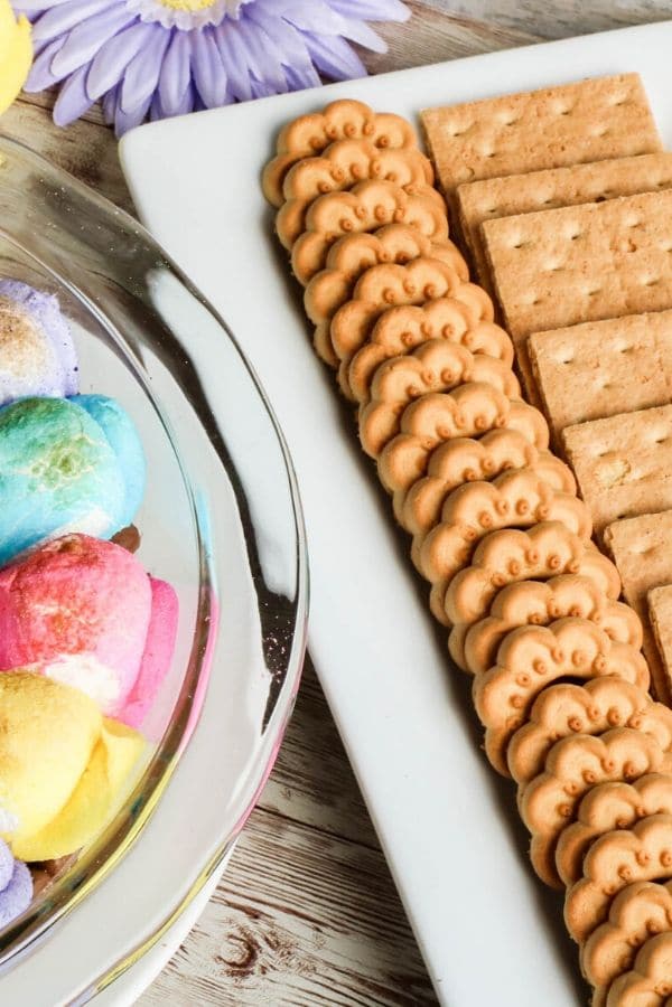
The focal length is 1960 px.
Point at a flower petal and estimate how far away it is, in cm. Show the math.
Position in the image: (143, 72)
Opposite edges: (124, 112), (164, 29)
Apparent size = sqrt((164 - 124)^2 + (112 - 29)^2) = 92 px
Physical size: about 2.8 cm
Depth = focal length * physical size / apparent size = 1960 * 2.8 / 92 = 59.7 cm
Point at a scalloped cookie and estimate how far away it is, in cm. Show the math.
Position in the image: (547, 612)
Opposite edges: (453, 650), (627, 605)
Apparent size = sqrt((627 - 453)^2 + (650 - 605)^2) = 180 px
Physical size: about 4.8 cm
Depth = focal length * physical size / apparent size = 1960 * 4.8 / 180 = 52.3 cm
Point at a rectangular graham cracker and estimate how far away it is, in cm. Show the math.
Position in the image: (539, 130)
Opposite edges: (429, 148), (649, 112)
Apparent size = sqrt((649 - 429)^2 + (148 - 112)^2) = 223 px
Physical size: about 6.6 cm
Depth = focal length * physical size / apparent size = 1960 * 6.6 / 223 = 58.0 cm
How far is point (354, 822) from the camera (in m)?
0.55
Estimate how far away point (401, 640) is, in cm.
53.7
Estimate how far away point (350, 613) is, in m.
0.54
